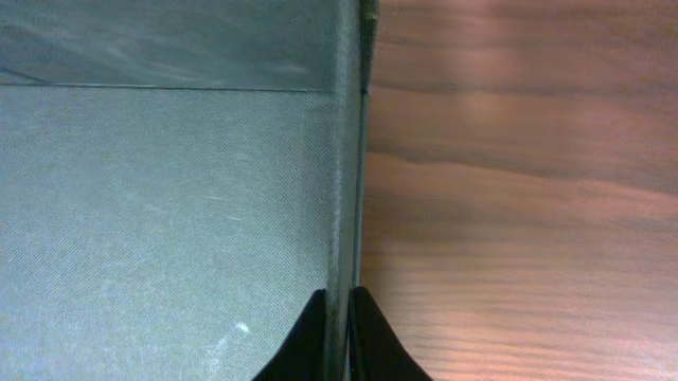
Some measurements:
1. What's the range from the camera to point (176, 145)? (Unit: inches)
around 5.3 in
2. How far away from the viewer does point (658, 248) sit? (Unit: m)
around 0.123 m
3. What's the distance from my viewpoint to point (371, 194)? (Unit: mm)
around 128 mm
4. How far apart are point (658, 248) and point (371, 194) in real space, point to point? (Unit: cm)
around 10.5 cm
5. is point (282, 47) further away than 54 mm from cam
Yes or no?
yes
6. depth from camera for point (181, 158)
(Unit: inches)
around 5.3 in
